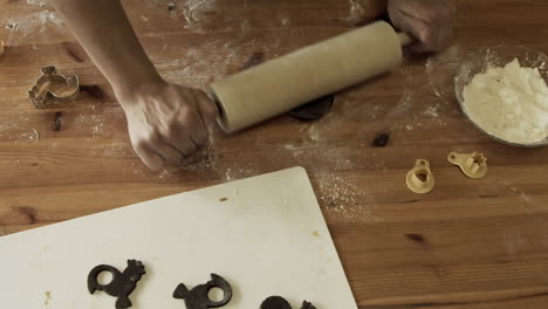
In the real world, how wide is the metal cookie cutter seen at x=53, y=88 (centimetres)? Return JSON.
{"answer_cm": 4.5}
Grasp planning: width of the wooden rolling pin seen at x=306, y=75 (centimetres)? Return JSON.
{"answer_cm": 6.0}
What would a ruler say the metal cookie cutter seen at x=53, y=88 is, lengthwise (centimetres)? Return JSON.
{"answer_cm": 6.3}
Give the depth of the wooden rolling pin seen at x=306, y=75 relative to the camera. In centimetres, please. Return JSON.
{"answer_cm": 91.8}
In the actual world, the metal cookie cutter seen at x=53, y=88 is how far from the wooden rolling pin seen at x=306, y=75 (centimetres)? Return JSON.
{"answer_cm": 31.6}
